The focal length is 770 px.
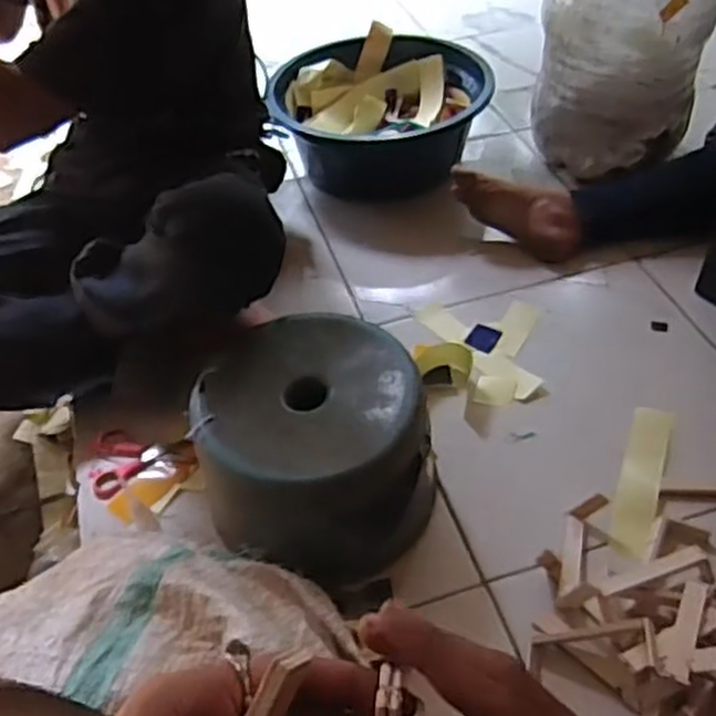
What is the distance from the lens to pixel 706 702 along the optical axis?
65.4cm

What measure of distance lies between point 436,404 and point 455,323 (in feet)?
0.440

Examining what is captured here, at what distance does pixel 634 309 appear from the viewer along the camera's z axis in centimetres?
102.7

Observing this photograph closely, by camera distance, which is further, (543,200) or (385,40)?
(385,40)

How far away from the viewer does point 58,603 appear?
64.6 cm

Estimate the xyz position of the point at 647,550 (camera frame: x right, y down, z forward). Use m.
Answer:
(0.292, 0.194, 0.778)

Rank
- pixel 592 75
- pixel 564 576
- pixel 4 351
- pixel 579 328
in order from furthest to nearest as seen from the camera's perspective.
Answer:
pixel 592 75 > pixel 579 328 > pixel 4 351 > pixel 564 576

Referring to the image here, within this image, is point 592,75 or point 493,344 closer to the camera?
point 493,344

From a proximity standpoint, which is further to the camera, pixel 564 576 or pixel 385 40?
pixel 385 40

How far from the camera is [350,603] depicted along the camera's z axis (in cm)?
79.1

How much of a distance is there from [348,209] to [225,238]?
50.5 centimetres

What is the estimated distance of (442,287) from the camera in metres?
1.078

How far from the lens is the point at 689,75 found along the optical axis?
110.6cm

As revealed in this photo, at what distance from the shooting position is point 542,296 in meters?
1.049

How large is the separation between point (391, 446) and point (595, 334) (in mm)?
416

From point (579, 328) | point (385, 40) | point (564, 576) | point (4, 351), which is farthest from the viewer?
point (385, 40)

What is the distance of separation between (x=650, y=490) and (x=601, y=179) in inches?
22.28

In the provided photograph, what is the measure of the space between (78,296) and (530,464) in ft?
1.885

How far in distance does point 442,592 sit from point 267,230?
0.405 metres

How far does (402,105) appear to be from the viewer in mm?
1311

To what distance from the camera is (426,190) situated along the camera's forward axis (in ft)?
4.079

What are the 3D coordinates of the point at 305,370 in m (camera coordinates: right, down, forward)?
(-0.053, 0.013, 0.782)

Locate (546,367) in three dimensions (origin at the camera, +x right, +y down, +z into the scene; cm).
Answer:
(23.2, 1.3, 95.6)
